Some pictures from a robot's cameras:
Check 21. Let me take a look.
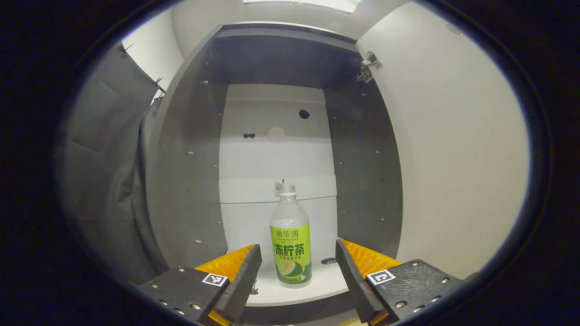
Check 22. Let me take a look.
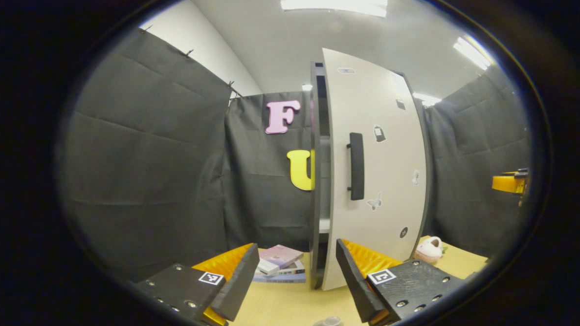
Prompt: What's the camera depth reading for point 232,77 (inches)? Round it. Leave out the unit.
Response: 70

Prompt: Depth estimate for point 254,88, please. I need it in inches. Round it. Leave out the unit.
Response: 101

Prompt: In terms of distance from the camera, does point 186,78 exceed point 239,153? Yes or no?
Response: No.

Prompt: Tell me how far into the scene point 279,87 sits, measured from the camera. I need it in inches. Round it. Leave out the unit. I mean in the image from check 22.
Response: 113

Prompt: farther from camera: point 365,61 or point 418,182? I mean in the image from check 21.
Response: point 365,61

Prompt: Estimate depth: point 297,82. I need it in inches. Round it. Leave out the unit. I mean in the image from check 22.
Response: 104

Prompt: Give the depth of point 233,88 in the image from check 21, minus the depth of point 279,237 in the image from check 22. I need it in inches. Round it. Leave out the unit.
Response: -19

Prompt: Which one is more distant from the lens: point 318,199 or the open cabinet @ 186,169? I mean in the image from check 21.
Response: point 318,199

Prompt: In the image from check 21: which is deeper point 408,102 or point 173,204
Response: point 408,102

